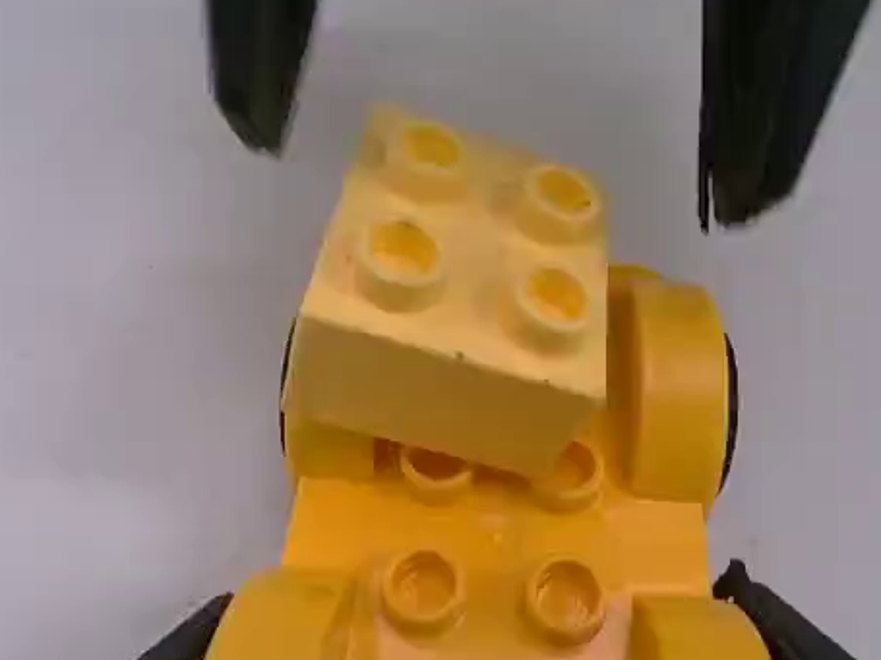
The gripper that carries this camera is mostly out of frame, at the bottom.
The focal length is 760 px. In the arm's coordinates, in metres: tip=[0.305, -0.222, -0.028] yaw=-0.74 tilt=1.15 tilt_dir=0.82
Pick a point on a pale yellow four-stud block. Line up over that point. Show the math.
Pale yellow four-stud block: pixel (461, 281)
Spot straight below the gripper: (487, 630)
Offset right in the image ≈ -0.003 m
Offset up in the image ≈ 0.024 m
Image right, in the arm's axes = (cos(yaw), sin(yaw)) = (cos(-0.74), sin(-0.74)) = (0.738, -0.674)
Image up, in the arm's axes = (-sin(yaw), cos(yaw)) = (0.674, 0.738)
Move = offset right · image right + offset up · image up = -0.003 · (0.738, -0.674) + 0.024 · (0.674, 0.738) = (0.014, 0.020) m
Goal = tip + move = (0.305, -0.222) + (0.014, 0.020) = (0.319, -0.202) m
Distance to move = √(0.014² + 0.020²) = 0.024 m
Lined up before moving (within 0.02 m)? 0.024 ≥ 0.02, so no
